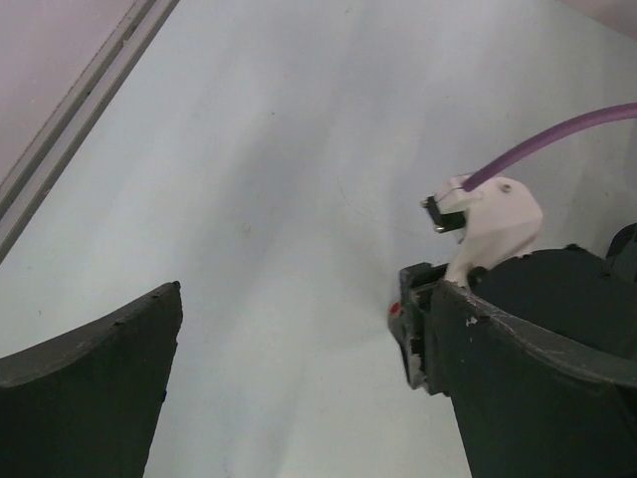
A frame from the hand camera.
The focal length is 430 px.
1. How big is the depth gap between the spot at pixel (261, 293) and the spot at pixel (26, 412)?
~0.317 metres
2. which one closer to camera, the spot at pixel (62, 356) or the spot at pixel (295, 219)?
the spot at pixel (62, 356)
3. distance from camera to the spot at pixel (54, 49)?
~0.390 metres
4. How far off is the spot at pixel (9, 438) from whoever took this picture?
~0.064 metres
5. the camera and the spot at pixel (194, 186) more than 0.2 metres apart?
yep
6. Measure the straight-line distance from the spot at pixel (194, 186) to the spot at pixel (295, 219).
~0.099 metres
